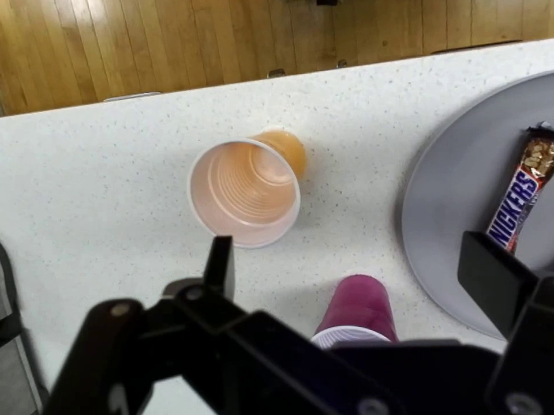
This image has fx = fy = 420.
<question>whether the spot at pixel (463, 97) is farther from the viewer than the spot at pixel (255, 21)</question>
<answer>Nope</answer>
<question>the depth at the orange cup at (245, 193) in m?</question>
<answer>The depth of the orange cup at (245, 193) is 0.41 metres.</answer>
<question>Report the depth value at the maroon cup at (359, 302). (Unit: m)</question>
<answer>The range from the camera to the maroon cup at (359, 302) is 0.39 metres.</answer>
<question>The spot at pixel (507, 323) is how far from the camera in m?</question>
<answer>From the look of it, the spot at pixel (507, 323) is 0.13 metres from the camera.</answer>
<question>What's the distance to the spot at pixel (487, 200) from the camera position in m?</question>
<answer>The depth of the spot at pixel (487, 200) is 0.39 metres.</answer>
